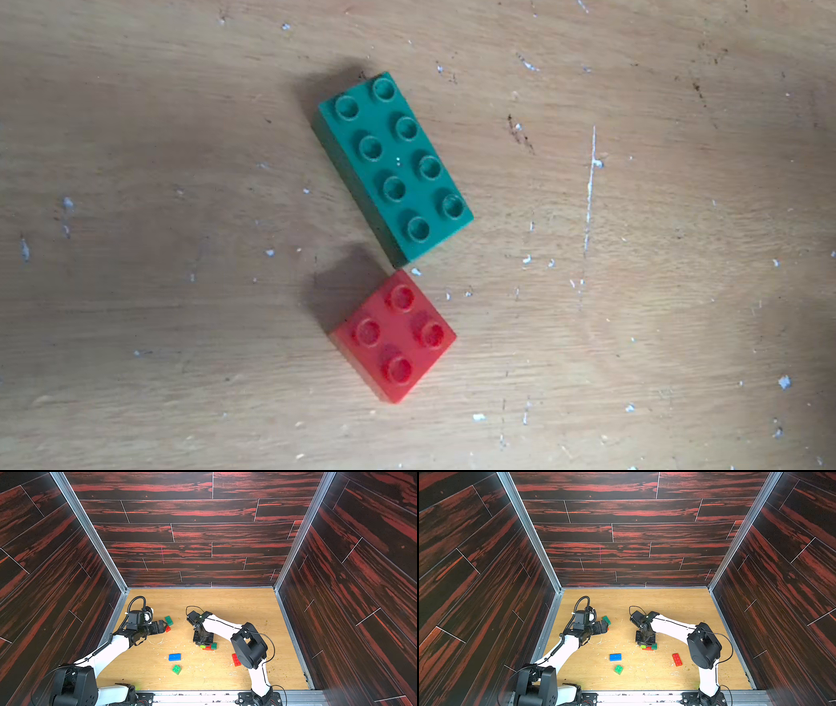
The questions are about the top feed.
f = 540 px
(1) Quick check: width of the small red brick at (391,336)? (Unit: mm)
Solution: 33
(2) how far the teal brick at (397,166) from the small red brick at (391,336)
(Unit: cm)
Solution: 5.9
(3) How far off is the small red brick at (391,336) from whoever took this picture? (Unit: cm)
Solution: 19.0
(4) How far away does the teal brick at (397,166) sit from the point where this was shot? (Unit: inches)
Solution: 8.0
